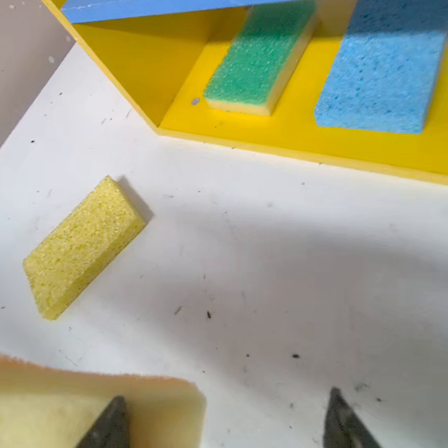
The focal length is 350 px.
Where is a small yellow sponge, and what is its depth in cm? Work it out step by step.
Position in the image: (102, 224)
Edge pixels: (33, 295), (127, 199)
Apparent size = sqrt((127 - 33)^2 + (295 - 199)^2) = 134 px
True size ≈ 12.2 cm
Depth = focal length * true size / apparent size = 350 * 12.2 / 134 = 31.9 cm
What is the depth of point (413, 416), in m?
0.186
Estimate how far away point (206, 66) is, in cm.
38.4
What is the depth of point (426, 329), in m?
0.200
